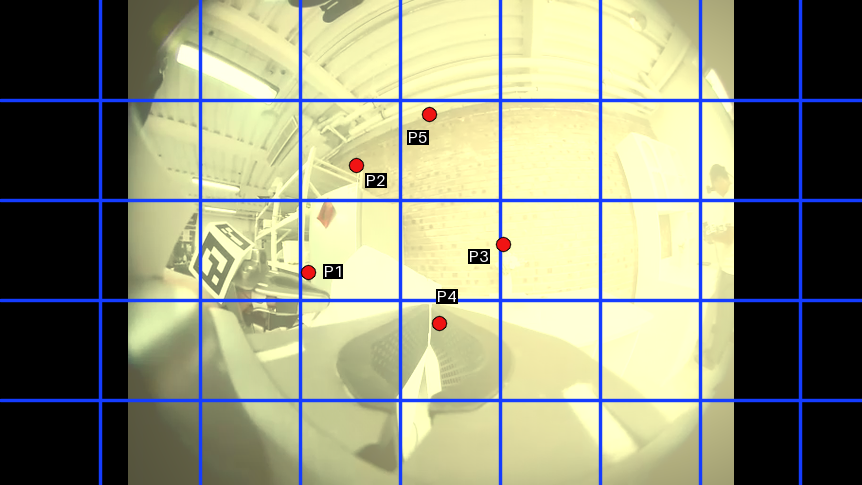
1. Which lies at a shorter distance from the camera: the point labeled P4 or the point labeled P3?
point labeled P4
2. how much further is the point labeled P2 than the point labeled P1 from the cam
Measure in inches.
28.4
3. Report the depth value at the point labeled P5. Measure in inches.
49.2
